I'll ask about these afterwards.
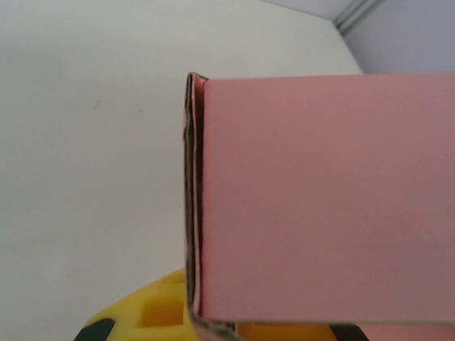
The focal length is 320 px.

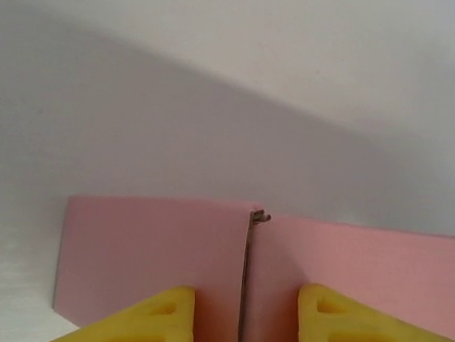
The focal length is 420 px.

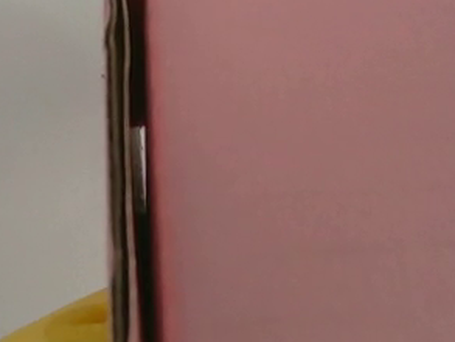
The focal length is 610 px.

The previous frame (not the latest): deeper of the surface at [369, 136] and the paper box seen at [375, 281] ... The surface at [369, 136].
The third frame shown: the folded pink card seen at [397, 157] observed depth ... 0.062 metres.
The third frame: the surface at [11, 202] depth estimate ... 0.292 metres.
